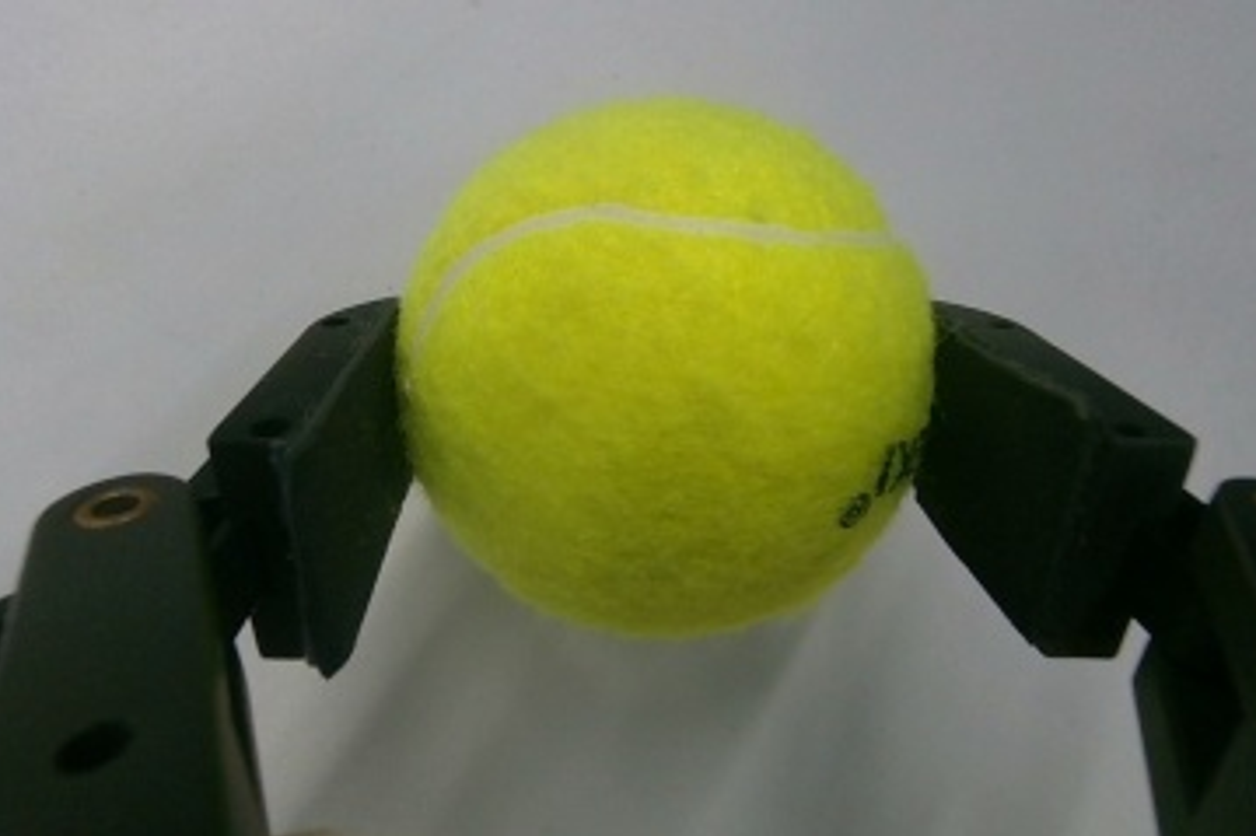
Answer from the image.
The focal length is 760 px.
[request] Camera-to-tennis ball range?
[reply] Roughly 79 millimeters.
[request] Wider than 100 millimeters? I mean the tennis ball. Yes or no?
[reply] No.
